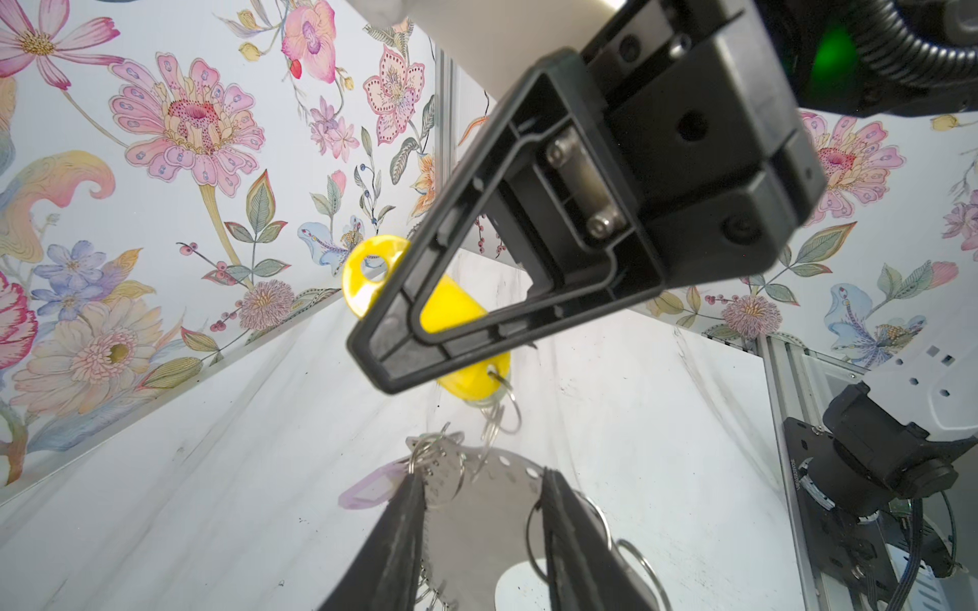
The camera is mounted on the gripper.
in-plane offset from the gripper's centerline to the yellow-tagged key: 0.7 cm left / 4.6 cm up.
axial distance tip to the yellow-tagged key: 1.6 cm.
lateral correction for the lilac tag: 11.7 cm left.
